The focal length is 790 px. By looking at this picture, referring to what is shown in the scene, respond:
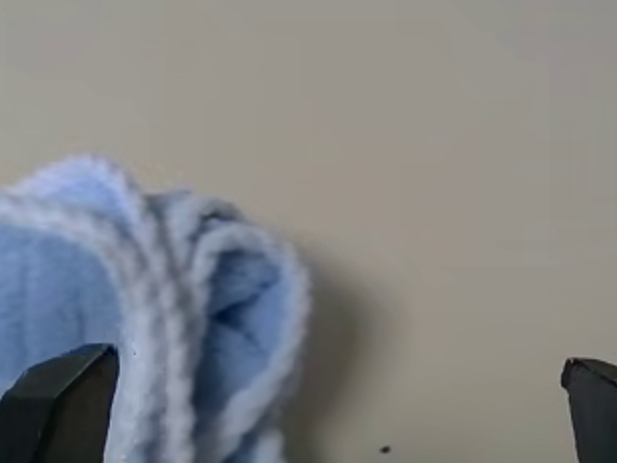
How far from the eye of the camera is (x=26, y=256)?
0.592ft

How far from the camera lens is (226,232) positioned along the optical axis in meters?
0.186

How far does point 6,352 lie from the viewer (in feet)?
0.581

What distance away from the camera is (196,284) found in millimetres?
179

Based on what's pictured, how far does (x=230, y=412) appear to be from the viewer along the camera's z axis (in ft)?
0.562

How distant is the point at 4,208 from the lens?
18.2cm

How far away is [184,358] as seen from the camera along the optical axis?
17.0 centimetres

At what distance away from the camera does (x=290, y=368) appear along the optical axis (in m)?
0.182

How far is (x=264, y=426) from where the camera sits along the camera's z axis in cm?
17.8
